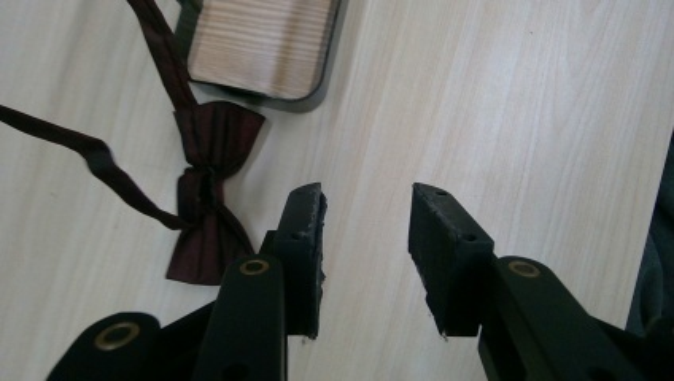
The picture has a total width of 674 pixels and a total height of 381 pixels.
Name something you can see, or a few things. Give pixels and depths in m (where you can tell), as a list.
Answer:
- dark maroon bow tie (209, 203)
- thin strap (96, 159): 0.136 m
- black-framed wooden tray (263, 48): 0.231 m

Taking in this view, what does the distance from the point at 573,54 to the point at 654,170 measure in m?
0.091

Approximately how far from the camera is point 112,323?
5.7cm

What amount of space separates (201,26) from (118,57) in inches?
2.70

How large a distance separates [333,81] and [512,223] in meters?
0.153

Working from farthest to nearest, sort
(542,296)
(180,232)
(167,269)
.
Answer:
(180,232), (167,269), (542,296)

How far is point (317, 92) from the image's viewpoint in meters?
0.209

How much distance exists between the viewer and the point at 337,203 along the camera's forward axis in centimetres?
23.3

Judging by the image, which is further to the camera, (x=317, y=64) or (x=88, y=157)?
(x=317, y=64)

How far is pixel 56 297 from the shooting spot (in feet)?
0.798

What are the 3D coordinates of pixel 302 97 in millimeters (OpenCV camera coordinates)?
(-20, -56, 206)

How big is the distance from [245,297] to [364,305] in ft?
0.596

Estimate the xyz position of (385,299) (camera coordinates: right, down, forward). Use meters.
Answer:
(0.032, 0.072, 0.229)

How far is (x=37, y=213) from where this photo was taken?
0.807 ft

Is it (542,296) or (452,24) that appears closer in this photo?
(542,296)

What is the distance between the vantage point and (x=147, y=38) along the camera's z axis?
16.3cm

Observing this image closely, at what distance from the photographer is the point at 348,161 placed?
23.4 centimetres

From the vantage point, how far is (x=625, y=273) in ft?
0.722
